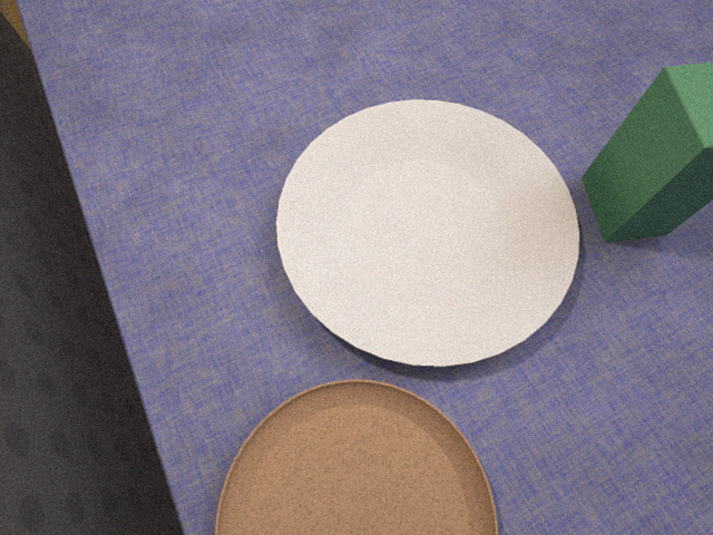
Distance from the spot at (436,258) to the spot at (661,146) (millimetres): 164
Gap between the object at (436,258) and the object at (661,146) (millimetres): 27
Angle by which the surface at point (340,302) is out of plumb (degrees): 65
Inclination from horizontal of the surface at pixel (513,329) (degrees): 25
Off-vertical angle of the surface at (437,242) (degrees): 90
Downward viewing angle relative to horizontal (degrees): 67
